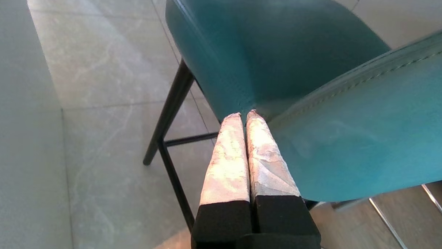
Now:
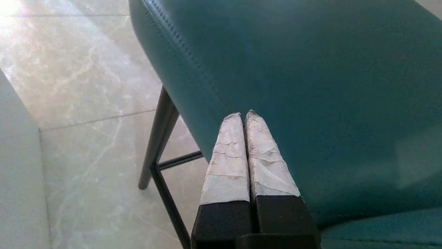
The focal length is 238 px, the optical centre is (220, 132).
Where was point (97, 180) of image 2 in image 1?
[109, 155]
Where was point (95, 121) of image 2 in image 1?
[110, 106]
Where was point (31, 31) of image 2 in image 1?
[57, 25]
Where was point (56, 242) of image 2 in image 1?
[73, 202]
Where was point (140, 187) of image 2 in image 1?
[145, 163]
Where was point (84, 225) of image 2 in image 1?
[97, 190]
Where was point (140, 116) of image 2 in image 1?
[148, 106]
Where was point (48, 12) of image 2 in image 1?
[72, 11]
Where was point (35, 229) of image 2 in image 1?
[61, 184]
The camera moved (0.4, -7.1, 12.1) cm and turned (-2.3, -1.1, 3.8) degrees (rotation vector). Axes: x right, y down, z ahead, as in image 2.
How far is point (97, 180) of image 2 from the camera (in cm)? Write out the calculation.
Match in image 1: (109, 155)
Lens distortion: small
Corrected for the turn = (109, 155) rotated by (2.3, 1.1, -3.8) degrees = (116, 152)
Disparity in y = 152 − 180 = -28 px
Pixels from centre = 152 − 132 = 20 px
Depth = (focal length × move down − pixels from centre × move ahead) ÷ disparity = (238 × (-7.1) − 20 × 12.1) ÷ (-28) = (-1689.8 − 242) ÷ (-28) = -1931.8 ÷ (-28) = 69.0 cm
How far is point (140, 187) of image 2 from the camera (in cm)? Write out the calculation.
Match in image 1: (145, 163)
Lens distortion: small
Corrected for the turn = (145, 163) rotated by (2.3, 1.1, -3.8) degrees = (152, 158)
Disparity in y = 158 − 187 = -29 px
Pixels from centre = 158 − 132 = 26 px
Depth = (focal length × move down − pixels from centre × move ahead) ÷ disparity = (238 × (-7.1) − 26 × 12.1) ÷ (-29) = (-1689.8 − 314.6) ÷ (-29) = -2004.4 ÷ (-29) = 69.1 cm
